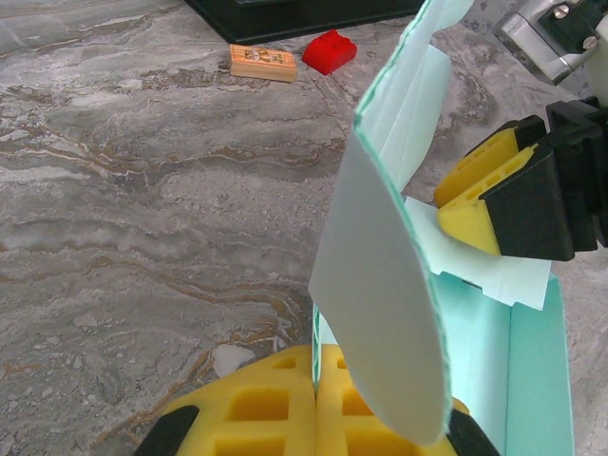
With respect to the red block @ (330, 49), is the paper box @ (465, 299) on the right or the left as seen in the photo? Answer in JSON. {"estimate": "right"}
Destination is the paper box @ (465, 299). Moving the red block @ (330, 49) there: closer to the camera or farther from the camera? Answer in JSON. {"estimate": "closer"}
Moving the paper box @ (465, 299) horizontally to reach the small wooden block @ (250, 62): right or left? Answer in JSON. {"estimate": "left"}
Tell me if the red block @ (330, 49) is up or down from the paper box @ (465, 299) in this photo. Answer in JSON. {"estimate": "up"}
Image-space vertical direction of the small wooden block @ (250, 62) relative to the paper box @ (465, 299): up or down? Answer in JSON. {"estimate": "up"}
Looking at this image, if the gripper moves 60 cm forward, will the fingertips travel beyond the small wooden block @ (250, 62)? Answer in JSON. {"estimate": true}
